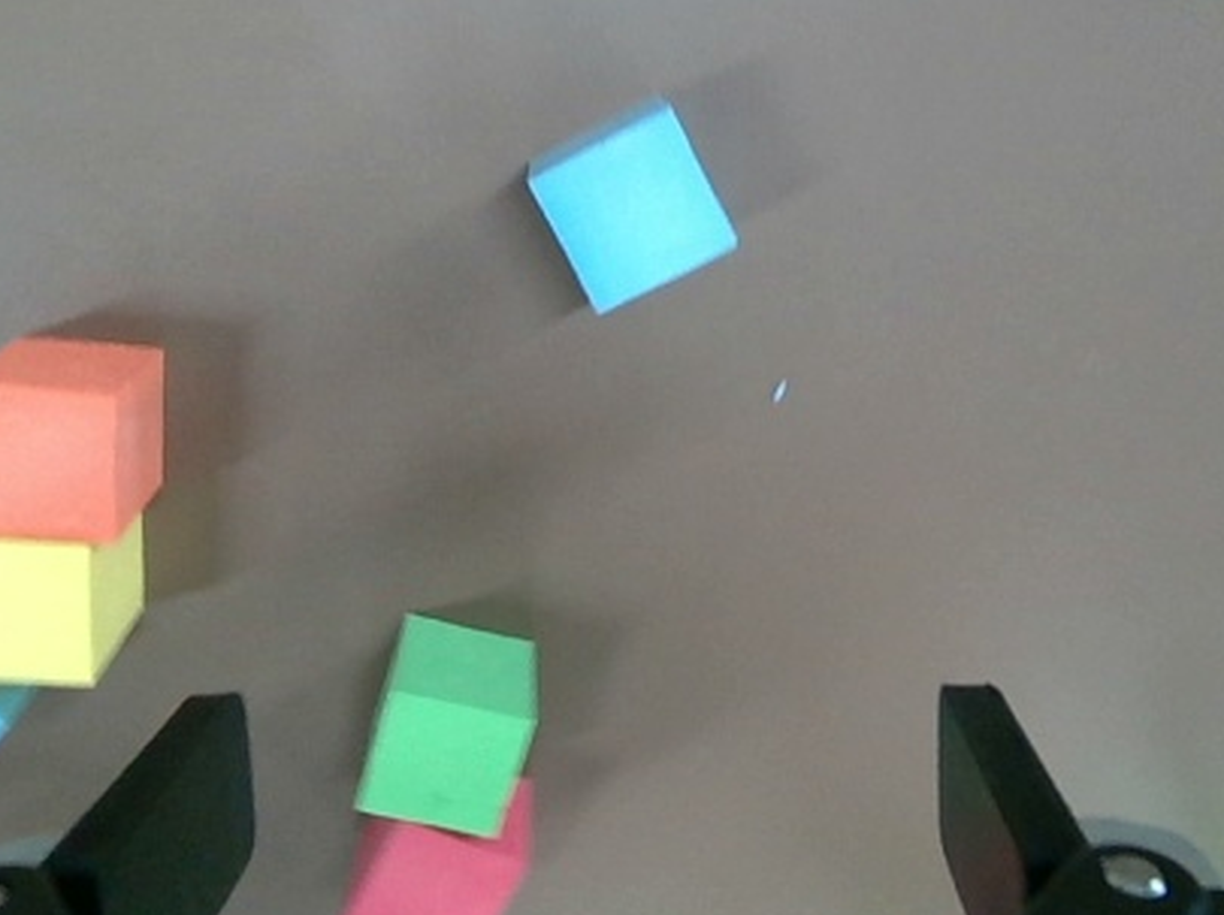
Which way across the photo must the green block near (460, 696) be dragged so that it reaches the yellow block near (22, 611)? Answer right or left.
left
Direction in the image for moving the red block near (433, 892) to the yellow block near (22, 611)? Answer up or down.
up
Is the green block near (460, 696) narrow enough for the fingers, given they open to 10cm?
yes
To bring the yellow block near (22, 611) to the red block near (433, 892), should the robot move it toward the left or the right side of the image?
right
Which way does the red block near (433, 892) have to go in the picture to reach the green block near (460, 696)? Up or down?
up
